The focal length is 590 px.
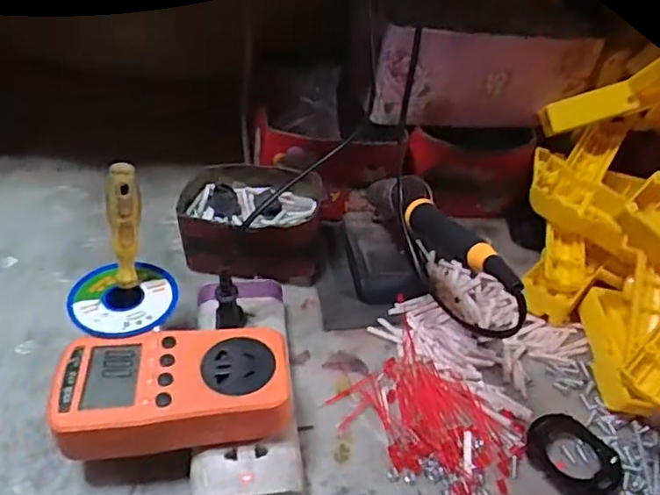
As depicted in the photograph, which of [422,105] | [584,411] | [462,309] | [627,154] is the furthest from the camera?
[627,154]

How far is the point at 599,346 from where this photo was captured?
1.521 feet

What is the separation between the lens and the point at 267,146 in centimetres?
51.5

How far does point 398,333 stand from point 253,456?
0.16 metres

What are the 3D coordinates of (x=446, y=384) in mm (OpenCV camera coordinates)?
(83, 98, 421)

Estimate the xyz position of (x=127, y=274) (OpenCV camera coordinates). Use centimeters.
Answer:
(-12.8, 1.7, 37.1)

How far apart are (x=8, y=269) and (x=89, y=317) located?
0.504ft

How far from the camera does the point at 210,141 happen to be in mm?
683

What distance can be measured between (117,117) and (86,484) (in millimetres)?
464

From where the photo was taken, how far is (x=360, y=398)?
407mm

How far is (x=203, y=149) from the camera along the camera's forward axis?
687mm

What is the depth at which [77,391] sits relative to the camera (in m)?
0.32

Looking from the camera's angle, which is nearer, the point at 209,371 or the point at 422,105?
the point at 209,371

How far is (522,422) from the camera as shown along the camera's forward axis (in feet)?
1.31

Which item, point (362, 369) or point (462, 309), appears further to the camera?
point (462, 309)

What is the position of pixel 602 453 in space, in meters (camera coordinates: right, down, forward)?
(0.178, 0.134, 0.384)

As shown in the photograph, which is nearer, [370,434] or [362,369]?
[370,434]

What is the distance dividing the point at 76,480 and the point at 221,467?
8.8cm

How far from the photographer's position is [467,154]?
0.52 meters

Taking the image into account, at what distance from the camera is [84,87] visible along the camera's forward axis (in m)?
0.67

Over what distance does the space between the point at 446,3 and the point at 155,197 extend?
0.32m

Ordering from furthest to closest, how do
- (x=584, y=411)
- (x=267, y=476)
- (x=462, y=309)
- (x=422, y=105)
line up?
1. (x=422, y=105)
2. (x=462, y=309)
3. (x=584, y=411)
4. (x=267, y=476)

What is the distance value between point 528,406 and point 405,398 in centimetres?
8.6
